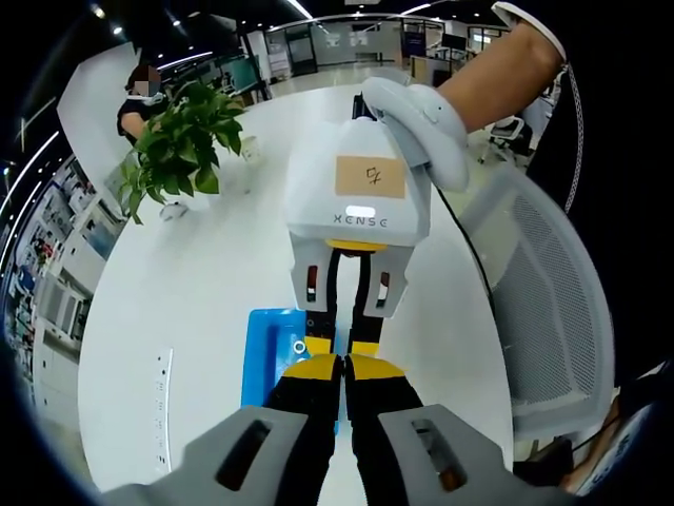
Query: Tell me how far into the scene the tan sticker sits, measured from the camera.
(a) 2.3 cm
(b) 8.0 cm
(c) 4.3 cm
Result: b
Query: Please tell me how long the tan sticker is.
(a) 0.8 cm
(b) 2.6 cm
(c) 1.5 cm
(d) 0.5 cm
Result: b
